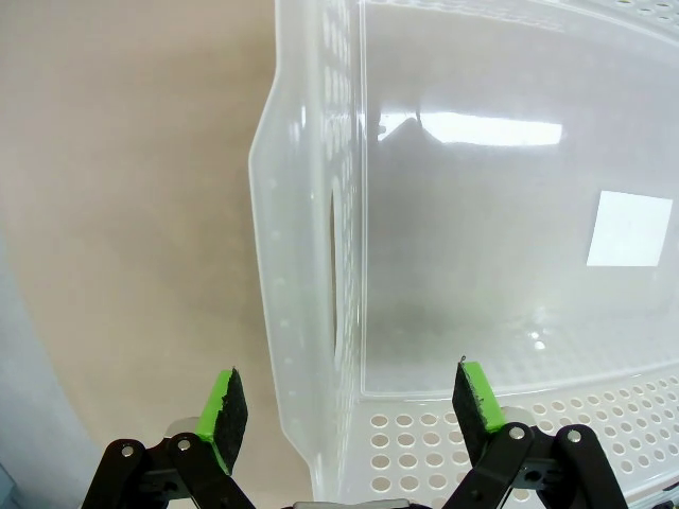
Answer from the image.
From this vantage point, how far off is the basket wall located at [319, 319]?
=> around 0.088 meters
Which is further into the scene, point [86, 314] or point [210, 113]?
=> point [86, 314]
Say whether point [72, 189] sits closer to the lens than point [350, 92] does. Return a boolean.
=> false
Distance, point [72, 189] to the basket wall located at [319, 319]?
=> around 0.144 meters
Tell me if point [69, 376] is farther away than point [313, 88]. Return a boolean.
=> true
